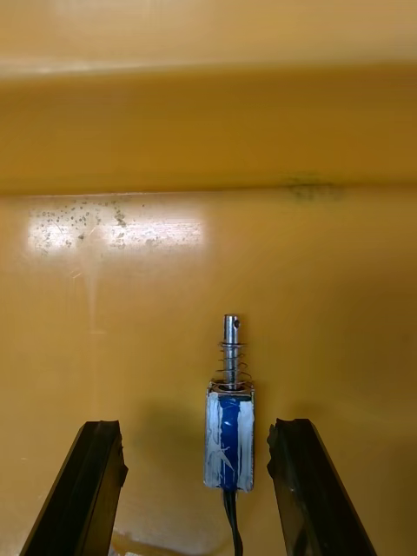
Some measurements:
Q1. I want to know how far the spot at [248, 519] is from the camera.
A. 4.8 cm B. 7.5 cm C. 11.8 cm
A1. C. 11.8 cm

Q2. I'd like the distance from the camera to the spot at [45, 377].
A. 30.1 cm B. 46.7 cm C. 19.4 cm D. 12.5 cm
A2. D. 12.5 cm

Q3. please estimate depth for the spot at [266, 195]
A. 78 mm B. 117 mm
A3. B. 117 mm

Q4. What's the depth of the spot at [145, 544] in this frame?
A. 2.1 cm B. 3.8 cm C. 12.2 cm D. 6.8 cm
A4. C. 12.2 cm

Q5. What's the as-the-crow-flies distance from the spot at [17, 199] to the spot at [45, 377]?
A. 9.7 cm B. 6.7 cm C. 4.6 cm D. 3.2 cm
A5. B. 6.7 cm

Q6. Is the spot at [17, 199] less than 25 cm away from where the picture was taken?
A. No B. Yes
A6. B. Yes

